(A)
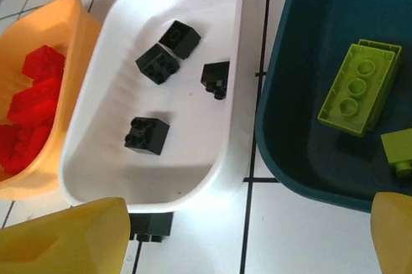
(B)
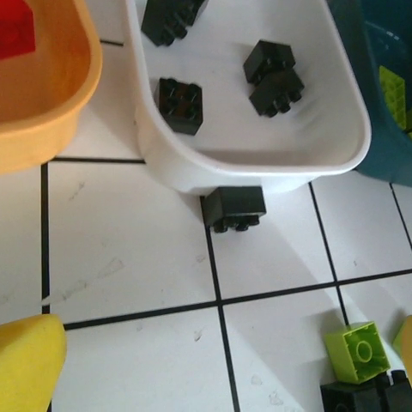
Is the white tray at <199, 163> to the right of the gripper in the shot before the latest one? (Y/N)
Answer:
N
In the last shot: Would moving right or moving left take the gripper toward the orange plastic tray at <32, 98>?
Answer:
left
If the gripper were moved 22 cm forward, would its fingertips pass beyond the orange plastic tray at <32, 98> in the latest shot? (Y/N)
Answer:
Y
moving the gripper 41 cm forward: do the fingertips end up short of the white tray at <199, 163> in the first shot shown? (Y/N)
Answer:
N
